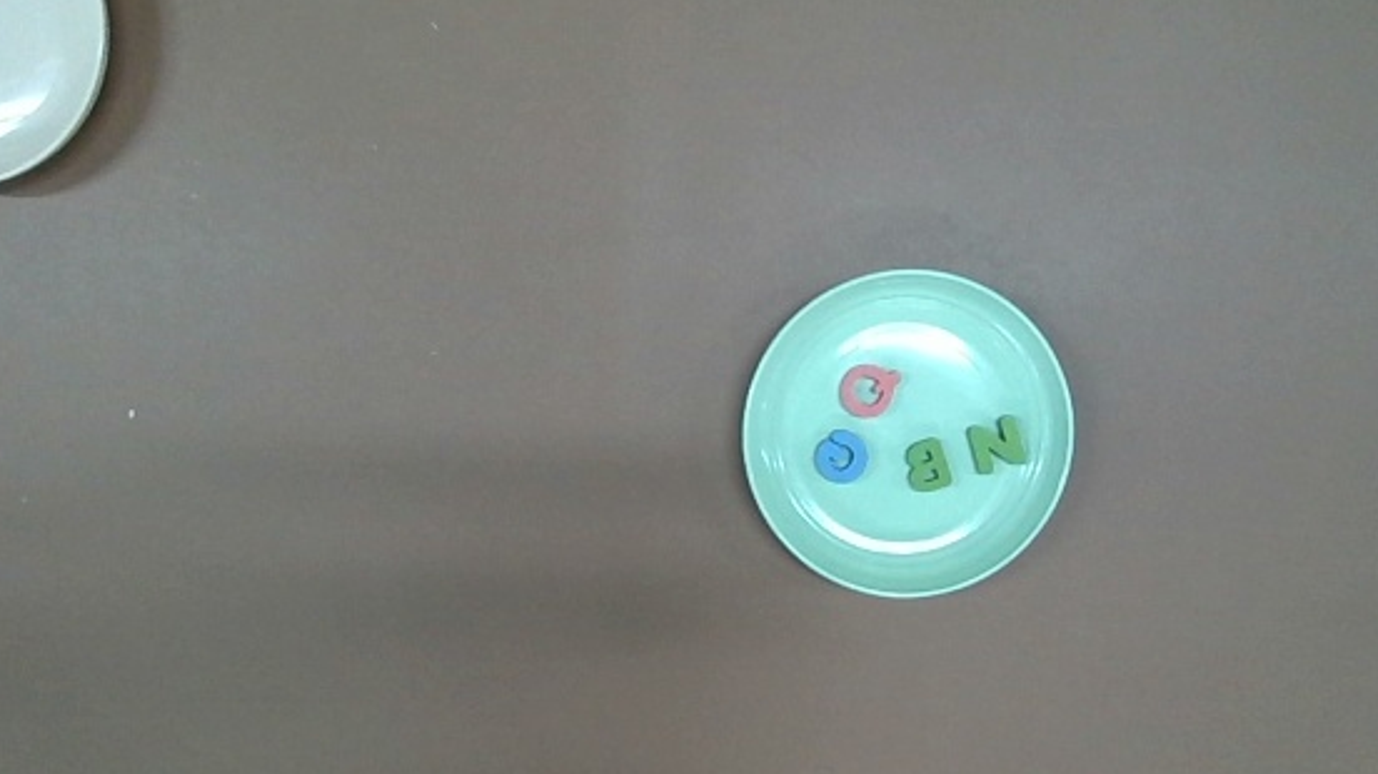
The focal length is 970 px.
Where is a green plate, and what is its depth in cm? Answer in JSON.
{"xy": [907, 548], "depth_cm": 60.8}
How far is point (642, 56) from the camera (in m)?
0.579
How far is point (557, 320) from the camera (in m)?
0.601
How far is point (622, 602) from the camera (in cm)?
62.4
